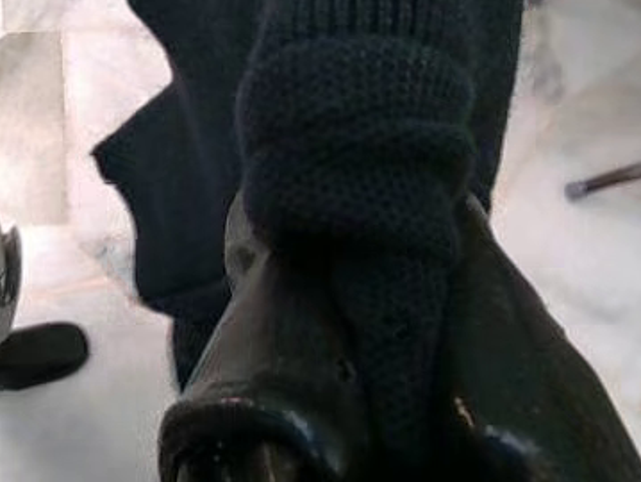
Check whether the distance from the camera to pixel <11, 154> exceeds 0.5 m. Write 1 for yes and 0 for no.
1
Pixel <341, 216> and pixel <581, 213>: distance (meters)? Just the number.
1.036
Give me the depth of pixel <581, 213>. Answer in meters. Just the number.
1.033
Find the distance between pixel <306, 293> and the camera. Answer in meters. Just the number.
0.063
